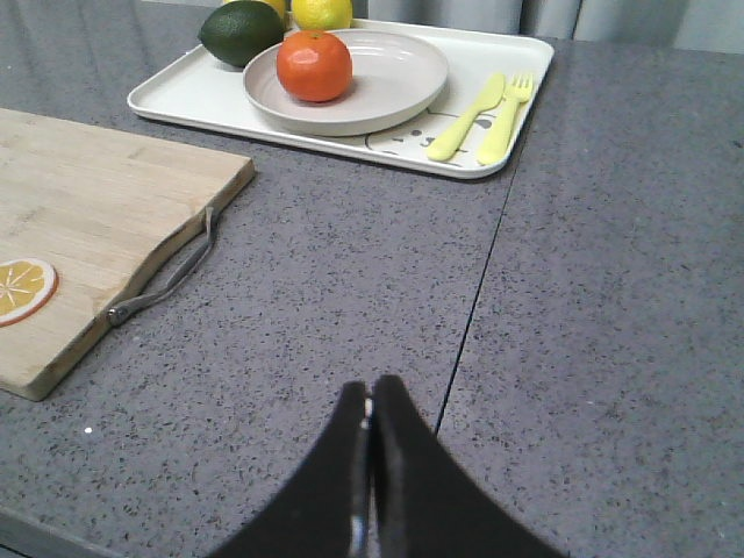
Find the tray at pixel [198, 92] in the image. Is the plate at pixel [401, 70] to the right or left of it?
right
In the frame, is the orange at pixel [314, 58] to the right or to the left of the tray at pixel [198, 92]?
right
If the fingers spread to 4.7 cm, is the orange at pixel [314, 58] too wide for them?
yes
